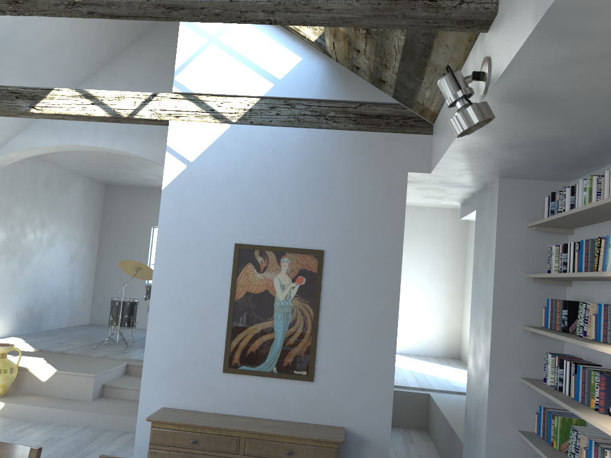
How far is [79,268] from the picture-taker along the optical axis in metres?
10.5

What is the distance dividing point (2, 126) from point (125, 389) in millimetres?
3390

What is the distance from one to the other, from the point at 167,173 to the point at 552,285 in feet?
10.6

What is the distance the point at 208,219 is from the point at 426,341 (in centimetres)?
714

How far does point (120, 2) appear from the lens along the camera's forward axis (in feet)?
8.33

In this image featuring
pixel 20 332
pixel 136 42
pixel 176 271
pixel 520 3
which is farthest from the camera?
pixel 20 332

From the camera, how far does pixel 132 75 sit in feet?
19.5

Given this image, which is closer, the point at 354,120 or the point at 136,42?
the point at 354,120

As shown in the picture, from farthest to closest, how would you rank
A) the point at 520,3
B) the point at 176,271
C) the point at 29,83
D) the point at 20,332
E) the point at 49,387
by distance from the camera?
1. the point at 20,332
2. the point at 49,387
3. the point at 29,83
4. the point at 176,271
5. the point at 520,3

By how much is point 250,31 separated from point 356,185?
1.62 meters

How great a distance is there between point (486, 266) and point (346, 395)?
1.56 metres

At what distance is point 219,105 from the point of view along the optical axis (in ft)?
14.8

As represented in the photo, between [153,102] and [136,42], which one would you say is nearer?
[153,102]

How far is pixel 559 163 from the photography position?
3598 mm

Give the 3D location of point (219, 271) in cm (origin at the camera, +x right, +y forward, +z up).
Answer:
(-70, 435, -35)

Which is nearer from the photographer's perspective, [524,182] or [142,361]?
[524,182]

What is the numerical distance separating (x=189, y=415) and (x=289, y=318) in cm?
107

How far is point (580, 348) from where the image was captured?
12.3ft

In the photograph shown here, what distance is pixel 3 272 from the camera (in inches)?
325

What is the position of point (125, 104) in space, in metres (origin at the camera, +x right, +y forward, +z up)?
(-1.56, 4.58, 1.08)

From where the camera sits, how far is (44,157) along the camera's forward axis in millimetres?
8659

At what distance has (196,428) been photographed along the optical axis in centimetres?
392

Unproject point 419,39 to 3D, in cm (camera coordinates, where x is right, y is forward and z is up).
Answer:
(69, 318, 114)
